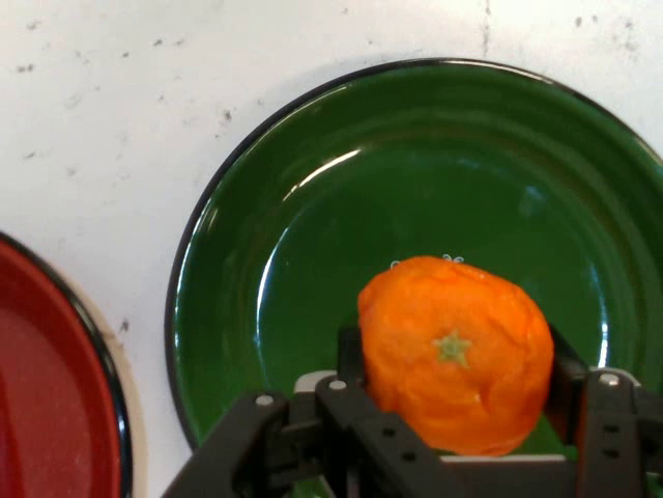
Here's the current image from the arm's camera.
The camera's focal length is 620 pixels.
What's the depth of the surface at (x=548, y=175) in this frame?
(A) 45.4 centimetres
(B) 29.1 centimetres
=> (B)
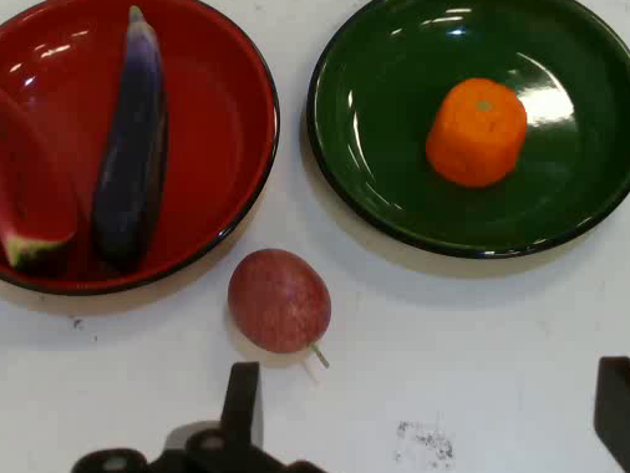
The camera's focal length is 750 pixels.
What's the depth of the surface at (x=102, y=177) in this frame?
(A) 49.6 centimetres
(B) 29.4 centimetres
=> (A)
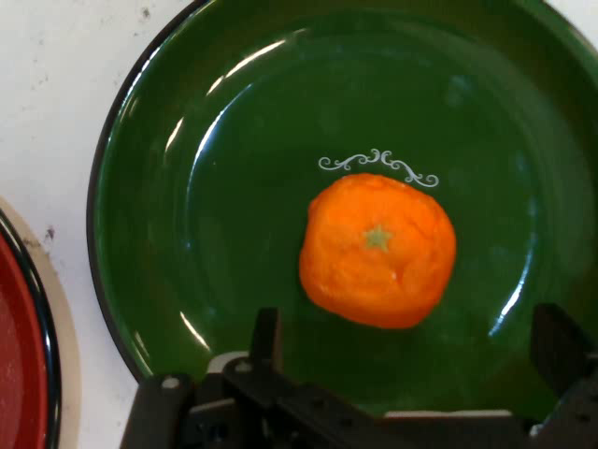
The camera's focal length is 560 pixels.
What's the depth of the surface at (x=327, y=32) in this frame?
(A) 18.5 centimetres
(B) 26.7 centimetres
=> (B)
